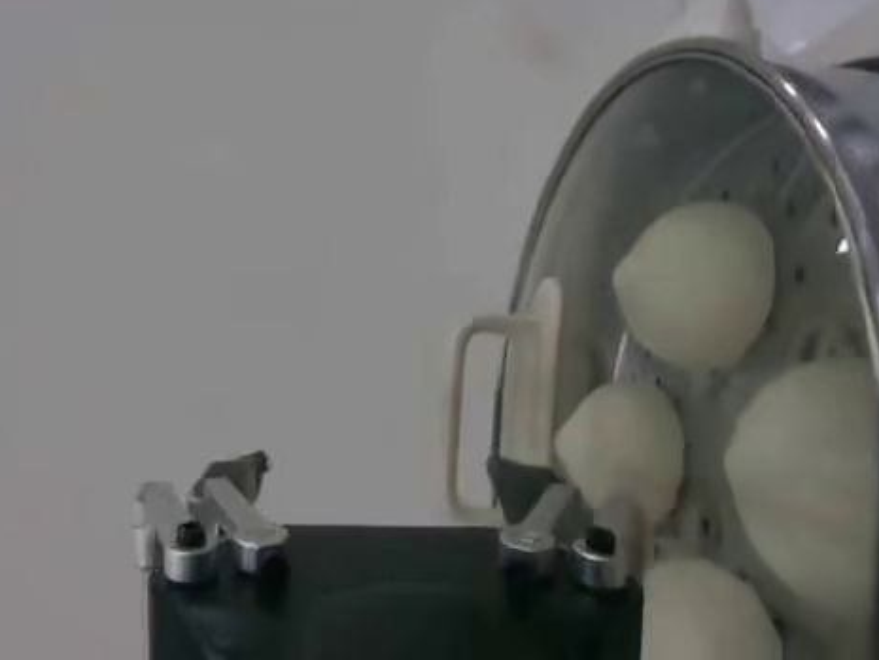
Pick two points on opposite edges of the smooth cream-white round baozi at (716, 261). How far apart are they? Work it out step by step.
Physical size ≈ 6.8 cm
Opposite edges: (651, 349), (752, 214)
Size in pixels = √((752 − 651)² + (349 − 214)²) = 169 px
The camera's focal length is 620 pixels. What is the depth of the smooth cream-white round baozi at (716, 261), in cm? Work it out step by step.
Distance from the camera = focal length × physical size ÷ size in pixels = 620 × 6.8 ÷ 169 = 24.9 cm
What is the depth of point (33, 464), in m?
0.60
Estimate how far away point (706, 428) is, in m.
0.28
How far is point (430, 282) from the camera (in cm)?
60.6
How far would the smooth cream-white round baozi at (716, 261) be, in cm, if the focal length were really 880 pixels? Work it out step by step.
Distance from the camera = focal length × physical size ÷ size in pixels = 880 × 6.8 ÷ 169 = 35.4 cm
